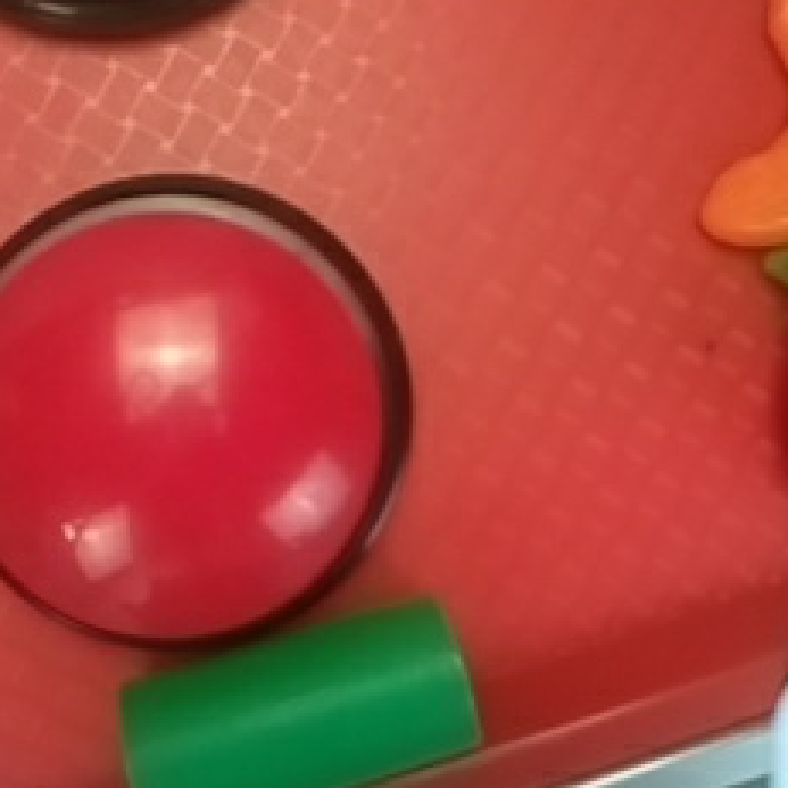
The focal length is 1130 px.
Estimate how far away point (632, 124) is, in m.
0.224
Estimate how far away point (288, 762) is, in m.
0.193
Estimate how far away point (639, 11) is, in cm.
22.4
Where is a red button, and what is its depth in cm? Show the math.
Position in the image: (172, 370)
Endpoints: (175, 185), (175, 639)
Size in pixels = 639 - 185 = 454 px
Physical size ≈ 7.6 cm
Distance = focal length * physical size / size in pixels = 1130 * 7.6 / 454 = 18.9 cm
